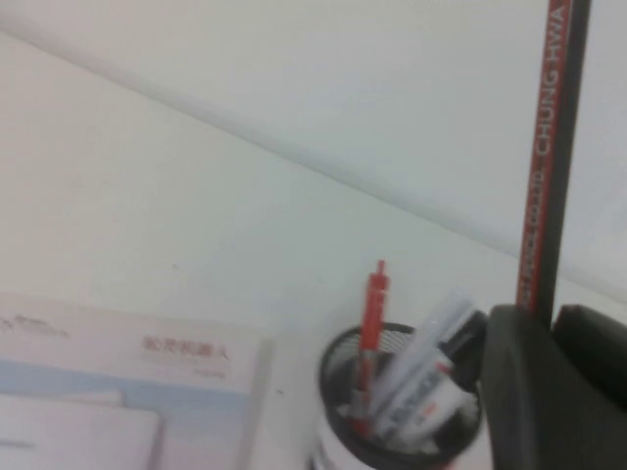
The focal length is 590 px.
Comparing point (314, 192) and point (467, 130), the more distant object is point (314, 192).
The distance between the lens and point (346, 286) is 54.2 cm.
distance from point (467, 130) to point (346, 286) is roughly 18.1 cm
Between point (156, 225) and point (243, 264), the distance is 9.7 cm.
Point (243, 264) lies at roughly 54.5 cm from the camera.
